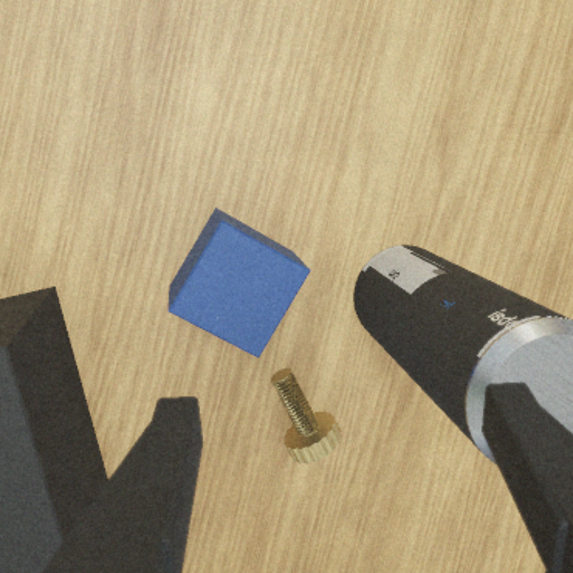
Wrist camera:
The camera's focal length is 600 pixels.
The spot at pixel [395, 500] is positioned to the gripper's right.
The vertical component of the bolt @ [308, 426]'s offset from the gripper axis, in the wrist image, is twelve centimetres down.
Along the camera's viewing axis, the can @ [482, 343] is nineteen centimetres out.
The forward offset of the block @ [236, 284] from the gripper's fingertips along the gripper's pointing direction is thirteen centimetres.
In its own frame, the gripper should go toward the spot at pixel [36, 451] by ten centimetres left and seven centimetres down.
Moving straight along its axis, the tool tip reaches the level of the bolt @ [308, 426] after fourteen centimetres.
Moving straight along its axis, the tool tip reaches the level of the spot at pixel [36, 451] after seven centimetres.
